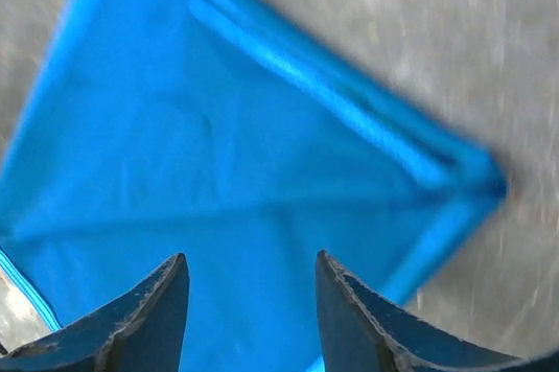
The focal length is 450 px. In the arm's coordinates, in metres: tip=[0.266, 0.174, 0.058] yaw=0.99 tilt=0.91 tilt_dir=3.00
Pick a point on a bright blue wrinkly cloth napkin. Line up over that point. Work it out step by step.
Bright blue wrinkly cloth napkin: at (210, 146)
Where the gripper would land: (316, 240)
Gap right in the picture ~ -0.057 m
Gap up in the picture ~ 0.044 m
Picture right, in the arm's axes = (cos(yaw), sin(yaw)) = (cos(0.99), sin(0.99)) = (0.549, 0.836)
Picture up, in the arm's axes = (-sin(yaw), cos(yaw)) = (-0.836, 0.549)
Move = gap right * picture right + gap up * picture up = -0.057 * (0.549, 0.836) + 0.044 * (-0.836, 0.549) = (-0.068, -0.023) m
Goal = tip + move = (0.266, 0.174) + (-0.068, -0.023) = (0.198, 0.151) m
Distance to move = sqrt((-0.068)**2 + (-0.023)**2) = 0.072 m
Already lined up (within 0.02 m)? 0.072 >= 0.02, so no
